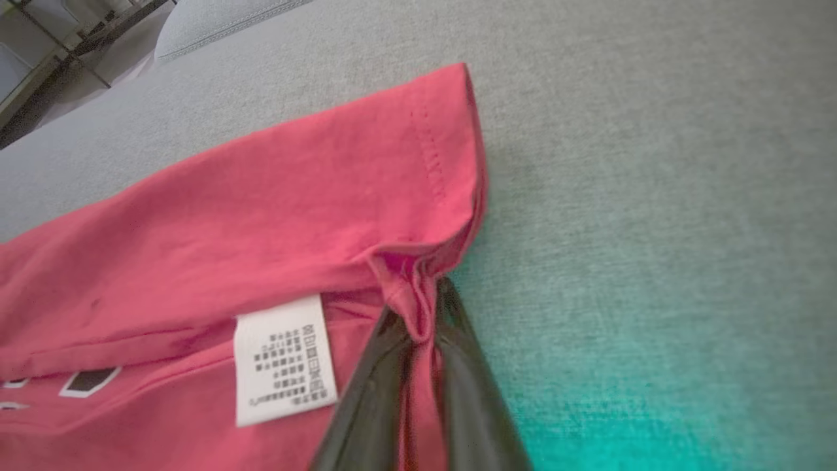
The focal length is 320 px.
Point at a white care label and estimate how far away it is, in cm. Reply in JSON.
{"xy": [285, 360], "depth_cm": 9.0}
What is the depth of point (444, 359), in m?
0.07
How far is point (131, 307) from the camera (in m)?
0.11
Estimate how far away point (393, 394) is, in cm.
6.8
